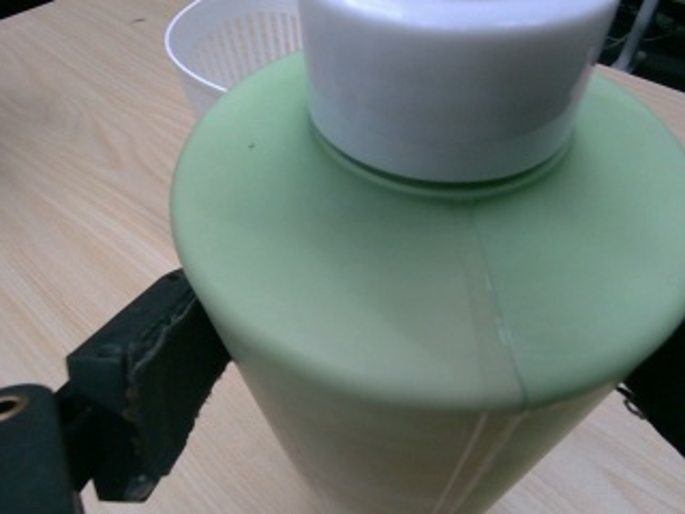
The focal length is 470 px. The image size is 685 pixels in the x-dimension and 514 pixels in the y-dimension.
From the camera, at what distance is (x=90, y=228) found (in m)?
0.314

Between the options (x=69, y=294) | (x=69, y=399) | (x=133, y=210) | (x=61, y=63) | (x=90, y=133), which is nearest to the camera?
(x=69, y=399)

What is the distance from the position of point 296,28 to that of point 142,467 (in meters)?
0.321

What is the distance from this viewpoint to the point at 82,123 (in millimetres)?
386

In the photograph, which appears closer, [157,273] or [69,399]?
[69,399]

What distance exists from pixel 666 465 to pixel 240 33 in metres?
0.348

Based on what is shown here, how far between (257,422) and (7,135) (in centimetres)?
31.8

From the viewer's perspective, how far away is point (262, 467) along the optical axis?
215mm

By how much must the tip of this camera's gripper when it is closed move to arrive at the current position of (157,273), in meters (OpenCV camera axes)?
(-0.128, 0.003, 0.176)

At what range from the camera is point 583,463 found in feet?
0.679

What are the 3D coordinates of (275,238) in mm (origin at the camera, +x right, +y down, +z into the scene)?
(-9, -2, 61)

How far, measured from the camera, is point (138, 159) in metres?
0.354

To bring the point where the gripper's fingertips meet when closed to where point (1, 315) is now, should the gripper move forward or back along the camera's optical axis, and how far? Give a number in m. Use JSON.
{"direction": "forward", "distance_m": 0.164}

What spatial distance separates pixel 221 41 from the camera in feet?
1.006

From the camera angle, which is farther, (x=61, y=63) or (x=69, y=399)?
(x=61, y=63)

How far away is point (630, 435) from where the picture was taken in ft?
0.700

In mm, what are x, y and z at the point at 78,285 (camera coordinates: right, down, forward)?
(-155, 17, 285)

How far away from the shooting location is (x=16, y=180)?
0.346m

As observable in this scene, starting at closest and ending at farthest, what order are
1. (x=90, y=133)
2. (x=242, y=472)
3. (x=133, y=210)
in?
1. (x=242, y=472)
2. (x=133, y=210)
3. (x=90, y=133)

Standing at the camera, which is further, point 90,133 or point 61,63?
point 61,63

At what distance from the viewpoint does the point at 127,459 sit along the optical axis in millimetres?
68

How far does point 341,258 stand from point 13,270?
30.9 centimetres

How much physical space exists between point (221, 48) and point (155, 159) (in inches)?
3.86

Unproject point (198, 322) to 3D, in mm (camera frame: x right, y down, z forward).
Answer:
(-24, 11, 79)

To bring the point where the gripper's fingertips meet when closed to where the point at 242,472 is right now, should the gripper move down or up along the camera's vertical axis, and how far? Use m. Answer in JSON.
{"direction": "down", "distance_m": 0.091}

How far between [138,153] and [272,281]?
0.342 meters

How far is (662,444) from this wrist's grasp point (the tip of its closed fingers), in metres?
0.187
